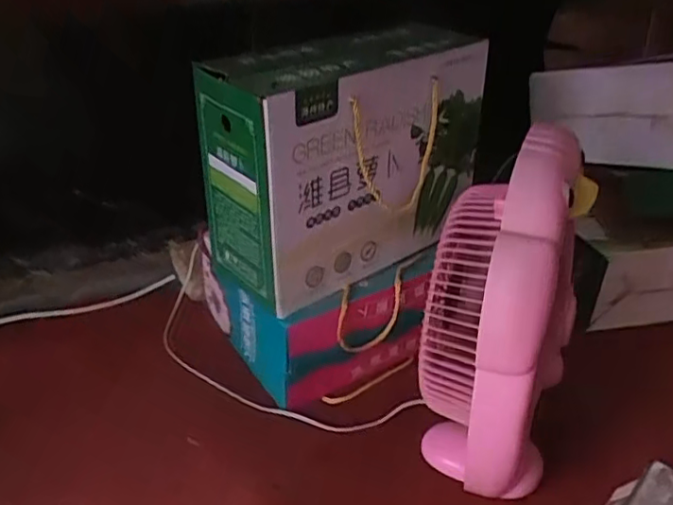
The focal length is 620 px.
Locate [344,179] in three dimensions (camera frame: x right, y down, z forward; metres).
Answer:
(0.009, -0.082, 0.687)

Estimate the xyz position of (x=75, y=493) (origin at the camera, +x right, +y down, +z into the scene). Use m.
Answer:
(-0.285, 0.263, 0.673)

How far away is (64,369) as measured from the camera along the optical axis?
79.9cm

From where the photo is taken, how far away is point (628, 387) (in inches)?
31.75

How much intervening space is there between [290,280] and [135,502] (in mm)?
295

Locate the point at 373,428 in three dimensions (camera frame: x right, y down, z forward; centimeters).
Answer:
(4.5, 21.2, 74.1)

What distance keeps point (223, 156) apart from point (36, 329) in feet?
1.275

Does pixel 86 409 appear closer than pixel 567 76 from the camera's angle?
Yes

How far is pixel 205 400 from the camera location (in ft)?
2.553

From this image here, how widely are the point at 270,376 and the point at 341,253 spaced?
0.605ft

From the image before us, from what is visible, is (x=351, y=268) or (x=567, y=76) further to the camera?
(x=567, y=76)

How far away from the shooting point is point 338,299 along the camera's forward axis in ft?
2.464

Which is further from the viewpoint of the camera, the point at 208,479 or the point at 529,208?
the point at 208,479

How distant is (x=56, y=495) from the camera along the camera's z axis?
0.679 m

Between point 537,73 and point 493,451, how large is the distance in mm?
657

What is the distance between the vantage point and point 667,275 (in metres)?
0.882

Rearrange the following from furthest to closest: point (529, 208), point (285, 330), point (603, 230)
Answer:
1. point (603, 230)
2. point (285, 330)
3. point (529, 208)

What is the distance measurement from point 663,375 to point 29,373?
84.4 cm

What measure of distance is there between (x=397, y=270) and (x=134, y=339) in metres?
0.368

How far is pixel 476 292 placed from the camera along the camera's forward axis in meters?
0.585

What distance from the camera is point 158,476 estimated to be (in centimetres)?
69.7

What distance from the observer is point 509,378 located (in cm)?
54.8

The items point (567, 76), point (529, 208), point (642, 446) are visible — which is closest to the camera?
point (529, 208)
